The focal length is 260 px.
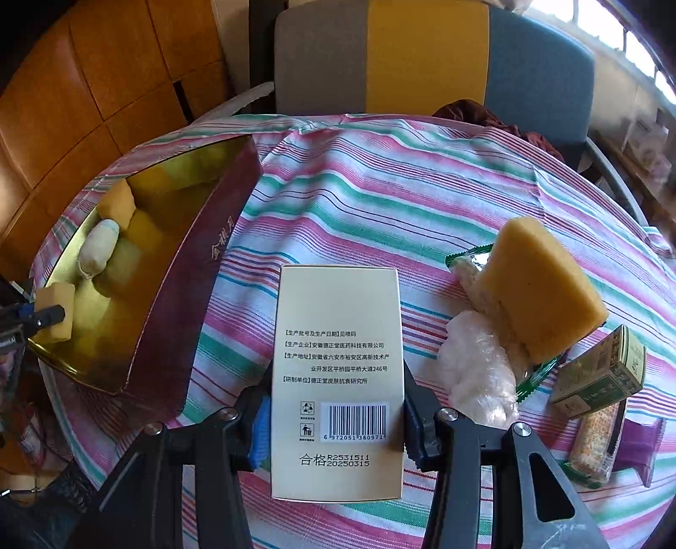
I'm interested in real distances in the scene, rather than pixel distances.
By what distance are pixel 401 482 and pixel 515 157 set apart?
374 millimetres

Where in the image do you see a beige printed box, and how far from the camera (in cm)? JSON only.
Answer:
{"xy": [338, 359], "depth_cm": 8.8}

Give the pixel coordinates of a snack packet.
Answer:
[596, 439]

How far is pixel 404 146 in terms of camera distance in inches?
11.11

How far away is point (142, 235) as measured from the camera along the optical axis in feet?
0.825

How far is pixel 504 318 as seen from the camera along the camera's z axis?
127 mm

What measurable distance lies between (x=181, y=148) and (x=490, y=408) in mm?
608

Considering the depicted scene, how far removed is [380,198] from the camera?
0.231 metres

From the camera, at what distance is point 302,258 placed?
0.191 m

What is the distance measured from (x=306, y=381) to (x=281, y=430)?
0.067 feet

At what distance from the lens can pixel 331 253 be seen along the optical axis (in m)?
0.199

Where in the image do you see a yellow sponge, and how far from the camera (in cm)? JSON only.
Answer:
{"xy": [541, 296], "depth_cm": 10.1}

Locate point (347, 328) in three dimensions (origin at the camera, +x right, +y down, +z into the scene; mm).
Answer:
(4, 12, 93)

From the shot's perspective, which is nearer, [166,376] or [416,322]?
[166,376]

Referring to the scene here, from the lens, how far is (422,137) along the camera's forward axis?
29.1 cm

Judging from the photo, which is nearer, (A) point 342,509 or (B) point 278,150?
(A) point 342,509

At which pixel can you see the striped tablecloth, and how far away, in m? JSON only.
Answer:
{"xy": [380, 190], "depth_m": 0.238}

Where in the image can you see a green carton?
[604, 376]

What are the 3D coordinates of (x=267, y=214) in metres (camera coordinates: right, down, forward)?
(-0.064, -0.076, 0.228)

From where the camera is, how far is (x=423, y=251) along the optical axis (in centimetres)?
19.6

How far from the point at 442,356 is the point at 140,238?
1.114 ft

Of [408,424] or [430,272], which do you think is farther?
[430,272]
